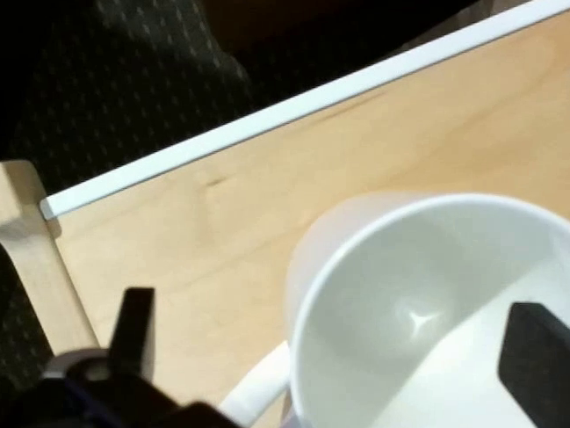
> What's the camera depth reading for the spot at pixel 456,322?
Around 0.272 metres
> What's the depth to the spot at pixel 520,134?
Around 0.275 metres
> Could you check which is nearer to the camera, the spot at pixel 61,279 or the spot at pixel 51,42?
The spot at pixel 61,279
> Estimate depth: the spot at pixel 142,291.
Around 0.148 metres
